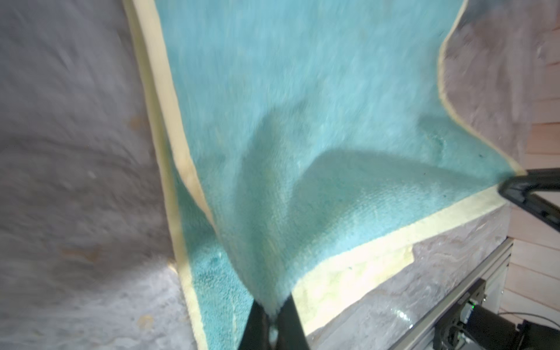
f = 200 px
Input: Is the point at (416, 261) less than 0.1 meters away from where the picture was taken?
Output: No
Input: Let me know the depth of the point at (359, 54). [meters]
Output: 0.134
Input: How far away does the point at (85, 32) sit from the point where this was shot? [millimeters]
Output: 80
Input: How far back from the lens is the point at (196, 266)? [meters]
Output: 0.116
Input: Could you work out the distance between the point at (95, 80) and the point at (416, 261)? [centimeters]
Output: 35.1
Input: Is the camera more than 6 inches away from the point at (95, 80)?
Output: No
